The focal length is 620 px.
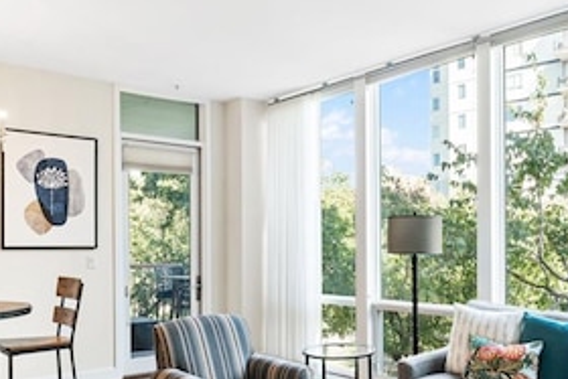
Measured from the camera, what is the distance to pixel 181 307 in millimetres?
6427

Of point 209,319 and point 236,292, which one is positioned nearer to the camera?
point 209,319

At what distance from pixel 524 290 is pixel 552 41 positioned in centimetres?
174

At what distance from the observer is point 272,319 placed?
626 cm

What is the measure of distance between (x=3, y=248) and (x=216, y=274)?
209 cm

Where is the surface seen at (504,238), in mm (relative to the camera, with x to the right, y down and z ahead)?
(1607, 358, 4362)

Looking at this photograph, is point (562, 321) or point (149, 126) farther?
point (149, 126)

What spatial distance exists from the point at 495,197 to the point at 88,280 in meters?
3.64

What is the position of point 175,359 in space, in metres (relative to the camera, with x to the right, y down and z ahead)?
(-0.59, 0.95, 3.41)

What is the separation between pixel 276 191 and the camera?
634cm

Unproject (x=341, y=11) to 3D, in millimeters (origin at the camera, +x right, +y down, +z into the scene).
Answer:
(389, -1148, 4079)

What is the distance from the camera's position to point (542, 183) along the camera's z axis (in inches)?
166

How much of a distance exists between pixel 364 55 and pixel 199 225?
2.61 metres

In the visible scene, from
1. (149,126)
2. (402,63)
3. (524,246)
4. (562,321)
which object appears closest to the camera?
(562,321)

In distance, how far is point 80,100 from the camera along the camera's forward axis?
5789 millimetres

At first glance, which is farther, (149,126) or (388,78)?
(149,126)

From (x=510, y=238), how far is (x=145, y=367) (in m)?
3.71

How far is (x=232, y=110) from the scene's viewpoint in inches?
261

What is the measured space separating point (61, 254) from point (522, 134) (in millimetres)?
3973

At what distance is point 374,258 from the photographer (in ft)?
17.6

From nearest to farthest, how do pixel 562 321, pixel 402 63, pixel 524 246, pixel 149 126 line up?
pixel 562 321
pixel 524 246
pixel 402 63
pixel 149 126

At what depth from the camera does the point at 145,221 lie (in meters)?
6.20

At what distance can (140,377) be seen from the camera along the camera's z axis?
19.4 feet
